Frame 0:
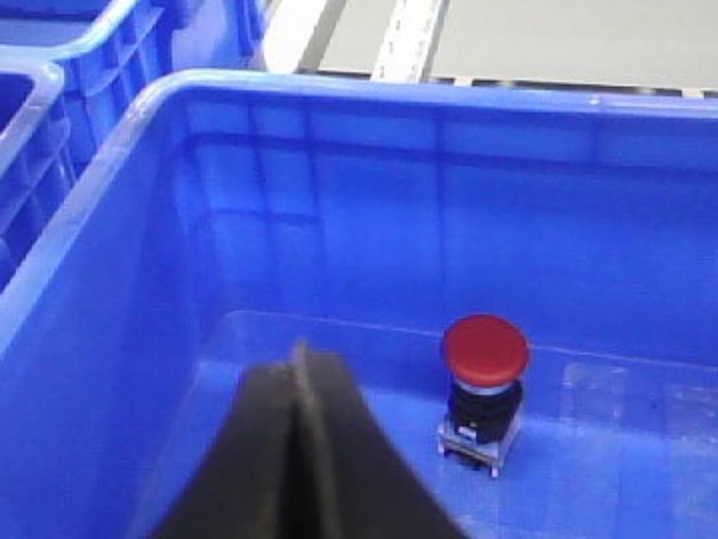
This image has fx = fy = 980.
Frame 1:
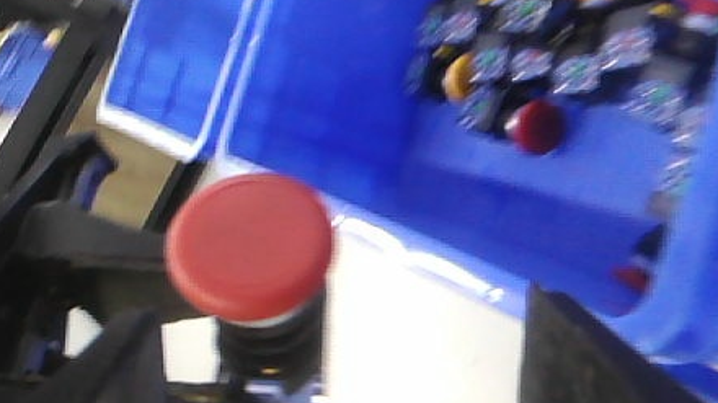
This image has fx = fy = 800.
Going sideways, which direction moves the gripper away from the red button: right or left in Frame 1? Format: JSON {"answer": "right"}
